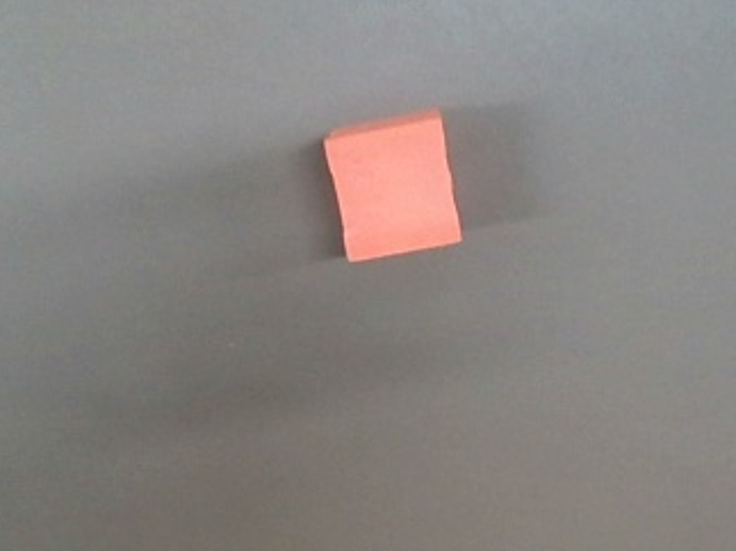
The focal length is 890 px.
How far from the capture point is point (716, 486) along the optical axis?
1.780 feet

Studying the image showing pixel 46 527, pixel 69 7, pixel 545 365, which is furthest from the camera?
pixel 46 527

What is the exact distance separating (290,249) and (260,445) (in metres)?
0.128

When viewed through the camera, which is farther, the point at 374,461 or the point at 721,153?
the point at 374,461

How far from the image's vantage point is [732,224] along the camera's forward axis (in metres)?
0.501

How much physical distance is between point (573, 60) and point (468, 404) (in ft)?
0.684

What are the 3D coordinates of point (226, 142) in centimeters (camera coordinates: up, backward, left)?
(7.4, -50.6, 7.9)

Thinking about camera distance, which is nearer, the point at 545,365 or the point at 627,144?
the point at 627,144

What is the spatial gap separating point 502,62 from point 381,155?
94 mm

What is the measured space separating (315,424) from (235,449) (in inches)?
2.13

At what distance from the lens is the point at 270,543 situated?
0.570m

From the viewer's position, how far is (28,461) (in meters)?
0.563

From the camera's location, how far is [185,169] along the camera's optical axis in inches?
20.09

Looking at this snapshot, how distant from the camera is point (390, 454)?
54.9 cm

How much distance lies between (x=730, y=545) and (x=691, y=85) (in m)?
0.293

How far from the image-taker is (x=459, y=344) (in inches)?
20.82

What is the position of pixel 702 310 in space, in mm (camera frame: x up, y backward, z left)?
(-21, -515, -198)

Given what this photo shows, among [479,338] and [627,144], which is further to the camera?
[479,338]

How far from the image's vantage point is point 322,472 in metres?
0.555

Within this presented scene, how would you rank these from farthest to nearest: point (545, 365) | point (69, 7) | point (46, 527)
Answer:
point (46, 527) > point (545, 365) > point (69, 7)

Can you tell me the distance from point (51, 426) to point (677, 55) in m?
0.432

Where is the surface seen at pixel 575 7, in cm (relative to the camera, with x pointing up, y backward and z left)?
(14.2, -47.8, -11.1)

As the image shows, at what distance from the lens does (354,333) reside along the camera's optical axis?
1.739ft
